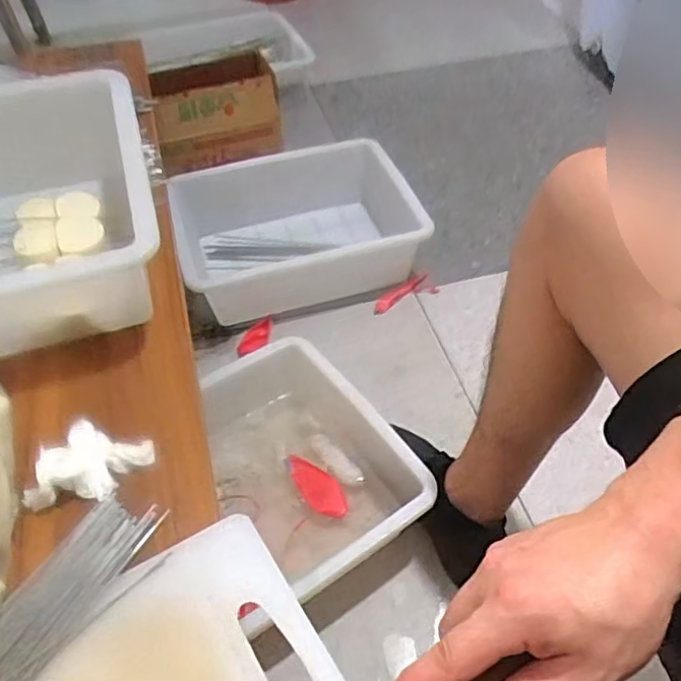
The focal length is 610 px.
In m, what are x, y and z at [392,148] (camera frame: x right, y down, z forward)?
(0.119, -0.431, 1.412)

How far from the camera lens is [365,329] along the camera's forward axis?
1.020 meters

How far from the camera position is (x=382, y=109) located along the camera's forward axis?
1518 mm

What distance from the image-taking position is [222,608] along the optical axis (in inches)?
17.36

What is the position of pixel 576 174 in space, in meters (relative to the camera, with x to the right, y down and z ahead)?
(0.192, -0.134, 0.501)

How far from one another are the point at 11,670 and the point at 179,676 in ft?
0.377

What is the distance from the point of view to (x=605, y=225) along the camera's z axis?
1.595ft

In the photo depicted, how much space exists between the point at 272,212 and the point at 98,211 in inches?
19.89

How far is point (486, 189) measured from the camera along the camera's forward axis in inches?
49.81

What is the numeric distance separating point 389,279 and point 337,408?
1.044 ft

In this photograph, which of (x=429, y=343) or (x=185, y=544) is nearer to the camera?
(x=185, y=544)

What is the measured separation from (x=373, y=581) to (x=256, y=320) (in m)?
0.483

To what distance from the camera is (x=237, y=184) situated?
1126 millimetres

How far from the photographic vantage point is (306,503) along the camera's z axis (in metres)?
0.771

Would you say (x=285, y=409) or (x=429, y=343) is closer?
(x=285, y=409)

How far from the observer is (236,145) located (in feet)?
4.190

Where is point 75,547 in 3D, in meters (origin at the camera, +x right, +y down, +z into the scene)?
(-0.208, 0.163, 0.473)

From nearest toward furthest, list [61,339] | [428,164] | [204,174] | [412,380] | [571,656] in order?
1. [571,656]
2. [61,339]
3. [412,380]
4. [204,174]
5. [428,164]

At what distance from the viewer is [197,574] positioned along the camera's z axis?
46.0 cm

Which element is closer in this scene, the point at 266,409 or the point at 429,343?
the point at 266,409

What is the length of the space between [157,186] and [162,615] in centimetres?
55.8

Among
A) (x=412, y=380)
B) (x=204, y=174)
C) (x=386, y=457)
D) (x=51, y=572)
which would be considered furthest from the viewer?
(x=204, y=174)

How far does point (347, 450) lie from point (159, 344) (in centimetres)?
30.5
